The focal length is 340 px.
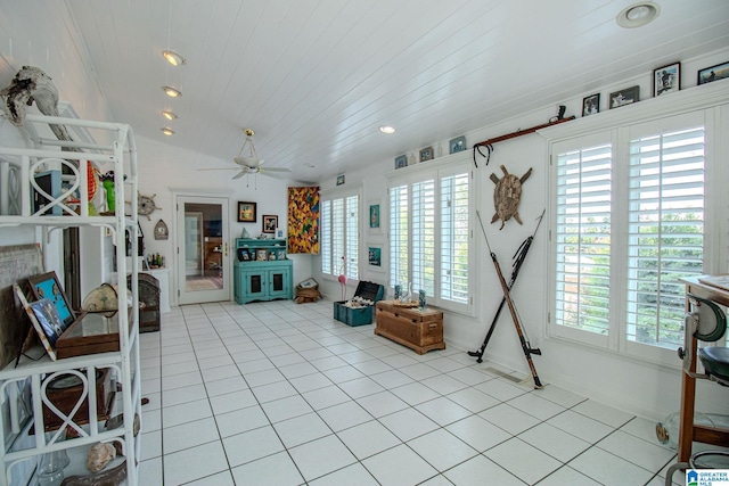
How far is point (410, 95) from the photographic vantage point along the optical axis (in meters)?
3.07

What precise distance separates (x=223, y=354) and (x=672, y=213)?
4.35m

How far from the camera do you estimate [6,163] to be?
4.75 feet

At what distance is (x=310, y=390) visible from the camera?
3.00 m

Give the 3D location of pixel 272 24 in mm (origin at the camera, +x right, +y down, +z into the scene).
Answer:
(-632, -1507, 2328)

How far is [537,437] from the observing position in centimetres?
231

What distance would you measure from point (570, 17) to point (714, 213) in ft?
5.03

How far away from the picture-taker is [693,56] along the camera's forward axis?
2.22 meters

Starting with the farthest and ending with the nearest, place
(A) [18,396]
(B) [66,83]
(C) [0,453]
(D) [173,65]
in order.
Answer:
(D) [173,65] > (B) [66,83] > (A) [18,396] > (C) [0,453]

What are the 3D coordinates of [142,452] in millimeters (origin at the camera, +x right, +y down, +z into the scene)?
(-1420, 1343, 2166)

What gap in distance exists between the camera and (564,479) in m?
1.91

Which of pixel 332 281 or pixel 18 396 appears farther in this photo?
pixel 332 281

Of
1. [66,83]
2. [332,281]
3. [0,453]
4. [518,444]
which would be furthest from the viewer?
[332,281]

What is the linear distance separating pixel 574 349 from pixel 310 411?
2.30m

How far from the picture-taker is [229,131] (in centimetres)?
490

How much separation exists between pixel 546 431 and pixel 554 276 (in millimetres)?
1296

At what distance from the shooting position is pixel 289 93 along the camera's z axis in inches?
132

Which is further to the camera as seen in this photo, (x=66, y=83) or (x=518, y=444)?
(x=66, y=83)

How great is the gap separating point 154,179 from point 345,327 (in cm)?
455

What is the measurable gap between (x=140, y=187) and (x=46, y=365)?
5782 millimetres

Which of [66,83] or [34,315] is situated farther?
[66,83]

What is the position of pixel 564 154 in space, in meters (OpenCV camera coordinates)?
(1.75, -0.78, 2.96)

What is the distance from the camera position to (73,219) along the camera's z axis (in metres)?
1.34
